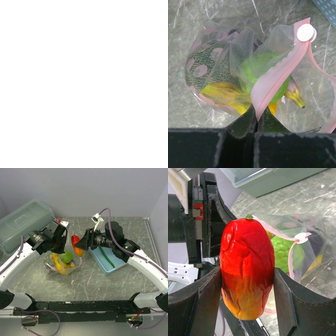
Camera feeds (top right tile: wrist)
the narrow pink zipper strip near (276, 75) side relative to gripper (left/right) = right
